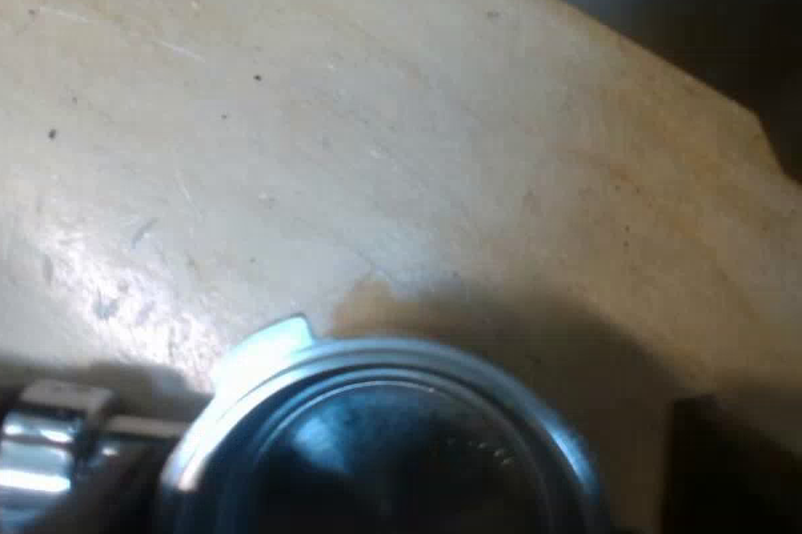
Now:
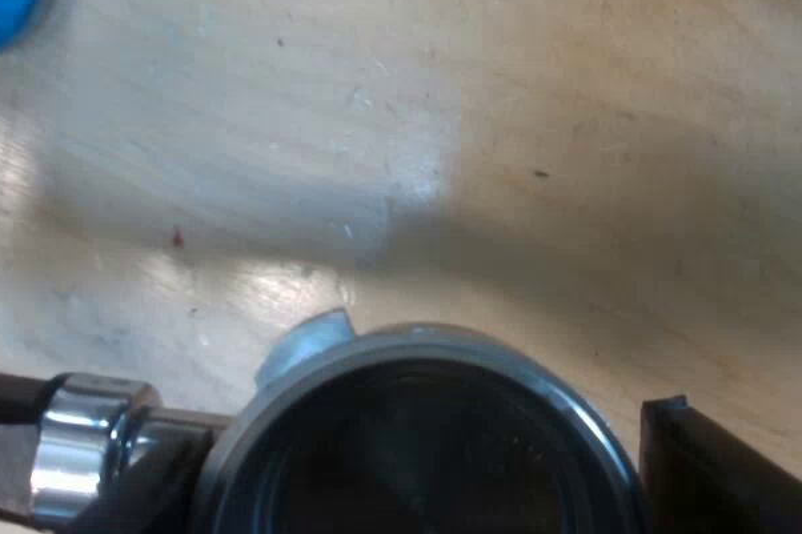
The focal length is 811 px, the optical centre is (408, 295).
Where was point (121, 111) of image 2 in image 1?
out of view
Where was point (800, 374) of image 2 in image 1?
out of view
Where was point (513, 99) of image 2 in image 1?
[360, 291]
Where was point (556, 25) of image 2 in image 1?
[443, 202]
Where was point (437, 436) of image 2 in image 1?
moved
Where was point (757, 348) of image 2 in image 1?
out of view
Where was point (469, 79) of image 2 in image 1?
[301, 246]
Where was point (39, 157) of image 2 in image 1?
out of view
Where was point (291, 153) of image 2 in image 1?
[9, 289]
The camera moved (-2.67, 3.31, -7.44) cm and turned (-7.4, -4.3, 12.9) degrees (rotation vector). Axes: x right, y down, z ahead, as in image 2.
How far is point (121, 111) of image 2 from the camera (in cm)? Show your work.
Same point in image 1: out of view, so can't triangulate
Depth by eye ≈ 22.3 cm
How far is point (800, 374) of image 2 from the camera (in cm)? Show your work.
Same point in image 1: out of view, so can't triangulate
Depth by eye ≈ 21.5 cm
